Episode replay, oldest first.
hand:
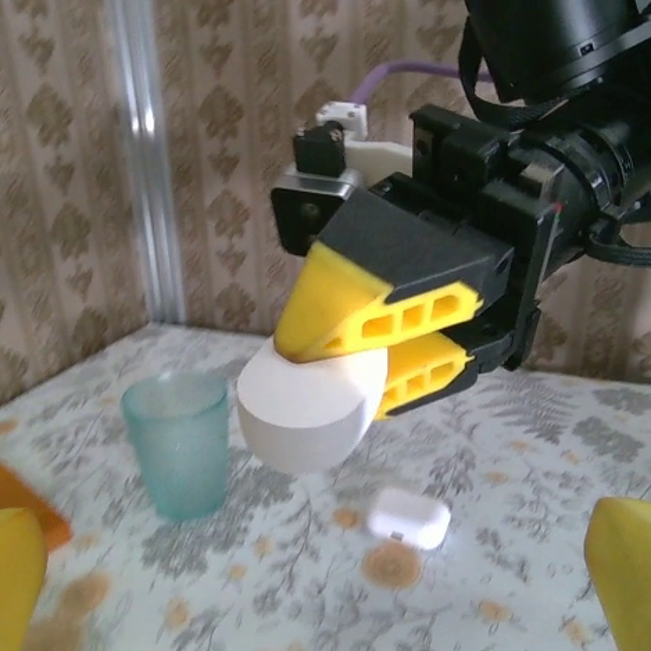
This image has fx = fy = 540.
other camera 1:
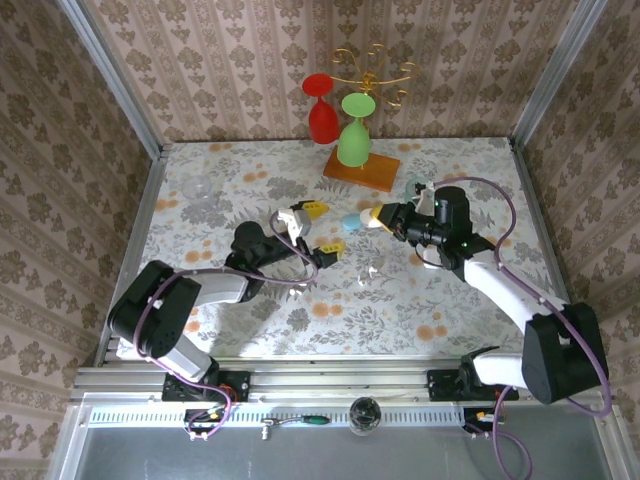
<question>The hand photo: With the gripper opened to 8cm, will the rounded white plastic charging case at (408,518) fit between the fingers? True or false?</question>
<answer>true</answer>
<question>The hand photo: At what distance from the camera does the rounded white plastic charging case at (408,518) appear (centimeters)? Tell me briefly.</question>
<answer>Maybe 37.9cm.</answer>
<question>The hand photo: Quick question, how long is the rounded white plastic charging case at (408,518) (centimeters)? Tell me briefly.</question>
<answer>5.6cm, roughly.</answer>
